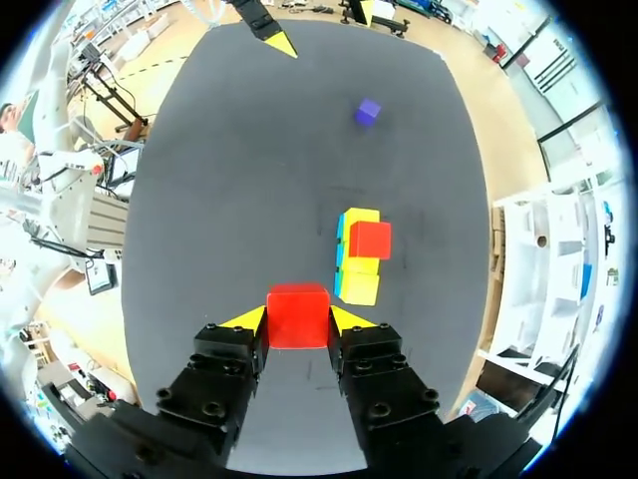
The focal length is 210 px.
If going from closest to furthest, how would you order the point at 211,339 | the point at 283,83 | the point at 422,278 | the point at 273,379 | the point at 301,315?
the point at 211,339, the point at 301,315, the point at 273,379, the point at 422,278, the point at 283,83

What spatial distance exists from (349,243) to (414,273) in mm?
164

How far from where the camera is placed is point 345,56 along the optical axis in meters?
0.33

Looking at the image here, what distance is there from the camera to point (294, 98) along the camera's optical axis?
307 millimetres

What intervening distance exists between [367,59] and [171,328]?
63.7 centimetres

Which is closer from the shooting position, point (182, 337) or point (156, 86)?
point (182, 337)

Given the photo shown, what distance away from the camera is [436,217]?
11.62 inches

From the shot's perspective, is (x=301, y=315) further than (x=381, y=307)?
No

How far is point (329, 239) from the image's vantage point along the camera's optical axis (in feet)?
0.93

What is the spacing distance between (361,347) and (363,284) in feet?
0.42

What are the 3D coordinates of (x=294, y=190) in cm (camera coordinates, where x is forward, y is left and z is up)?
(29.0, 1.4, 5.8)

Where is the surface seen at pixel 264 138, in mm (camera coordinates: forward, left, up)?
(297, 61, 144)

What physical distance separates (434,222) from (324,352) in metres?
0.26

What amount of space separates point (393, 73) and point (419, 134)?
0.17 metres

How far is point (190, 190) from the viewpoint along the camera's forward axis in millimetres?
283

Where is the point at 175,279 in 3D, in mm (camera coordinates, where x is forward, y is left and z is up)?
(268, 193, -72)

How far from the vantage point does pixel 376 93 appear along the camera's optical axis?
1.041 feet

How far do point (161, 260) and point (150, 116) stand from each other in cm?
152.4

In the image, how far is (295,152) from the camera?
0.30m

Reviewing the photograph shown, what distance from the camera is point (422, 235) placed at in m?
0.29

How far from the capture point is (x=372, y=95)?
0.32 metres

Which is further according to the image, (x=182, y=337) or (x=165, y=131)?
(x=165, y=131)

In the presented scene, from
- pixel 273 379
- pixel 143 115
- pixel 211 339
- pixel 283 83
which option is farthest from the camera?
pixel 143 115
